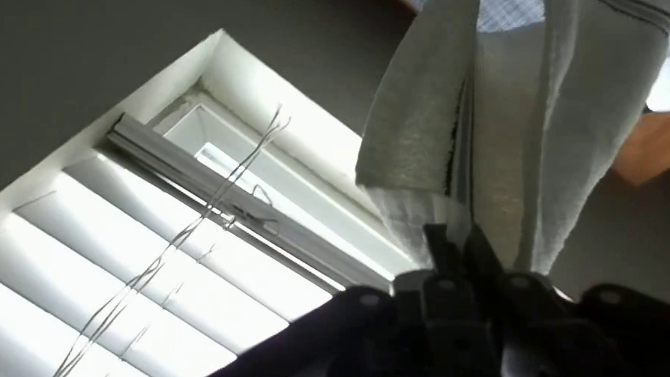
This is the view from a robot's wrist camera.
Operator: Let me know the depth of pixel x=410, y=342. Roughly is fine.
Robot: 0.12m
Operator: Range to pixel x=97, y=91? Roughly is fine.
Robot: 0.41m
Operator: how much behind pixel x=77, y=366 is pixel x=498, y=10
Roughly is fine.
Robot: 0.16m
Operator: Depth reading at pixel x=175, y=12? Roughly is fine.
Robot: 0.49m
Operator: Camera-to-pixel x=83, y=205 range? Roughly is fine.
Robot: 0.41m
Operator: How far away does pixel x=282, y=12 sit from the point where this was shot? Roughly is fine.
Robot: 0.55m
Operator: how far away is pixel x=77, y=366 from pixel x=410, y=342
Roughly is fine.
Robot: 0.32m
